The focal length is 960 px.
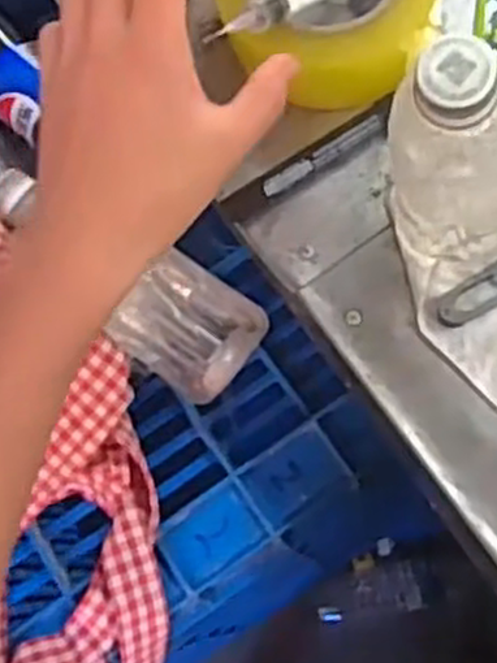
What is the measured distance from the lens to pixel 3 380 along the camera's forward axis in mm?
389

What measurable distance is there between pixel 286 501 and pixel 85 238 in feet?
0.85

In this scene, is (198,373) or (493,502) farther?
(198,373)

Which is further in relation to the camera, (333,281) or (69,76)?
(333,281)

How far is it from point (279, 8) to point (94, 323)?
0.640 ft

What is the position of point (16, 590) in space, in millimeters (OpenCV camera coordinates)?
(-141, 159, 616)

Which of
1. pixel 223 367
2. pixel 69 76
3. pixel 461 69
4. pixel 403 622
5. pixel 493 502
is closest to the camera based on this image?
pixel 461 69

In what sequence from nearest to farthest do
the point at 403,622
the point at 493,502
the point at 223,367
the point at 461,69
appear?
the point at 461,69, the point at 493,502, the point at 223,367, the point at 403,622

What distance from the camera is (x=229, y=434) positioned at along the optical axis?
0.61 metres

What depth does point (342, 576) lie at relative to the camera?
117.0 cm

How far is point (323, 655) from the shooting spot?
1.15 metres

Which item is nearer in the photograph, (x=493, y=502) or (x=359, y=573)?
(x=493, y=502)

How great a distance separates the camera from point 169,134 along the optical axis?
15.68 inches

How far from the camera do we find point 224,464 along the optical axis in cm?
60.0

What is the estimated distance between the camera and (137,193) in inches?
15.69

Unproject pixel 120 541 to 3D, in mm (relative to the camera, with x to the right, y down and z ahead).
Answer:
(-73, 121, 572)

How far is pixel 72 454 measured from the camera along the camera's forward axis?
22.19 inches

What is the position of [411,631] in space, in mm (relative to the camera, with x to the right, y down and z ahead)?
(193, 352, 1131)

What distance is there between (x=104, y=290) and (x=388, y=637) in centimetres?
85.9

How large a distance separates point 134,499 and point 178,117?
26.5 cm

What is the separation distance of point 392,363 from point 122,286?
155 millimetres

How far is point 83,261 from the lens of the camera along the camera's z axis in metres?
0.40

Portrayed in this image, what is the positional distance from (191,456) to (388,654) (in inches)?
25.23
